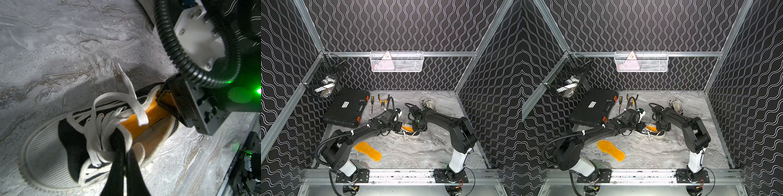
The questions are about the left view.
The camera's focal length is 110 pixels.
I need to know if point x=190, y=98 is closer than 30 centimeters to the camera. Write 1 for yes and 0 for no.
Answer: 1
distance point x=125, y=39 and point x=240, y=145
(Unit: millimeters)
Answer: 429 millimeters
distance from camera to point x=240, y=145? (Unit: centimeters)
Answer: 34.0 centimeters
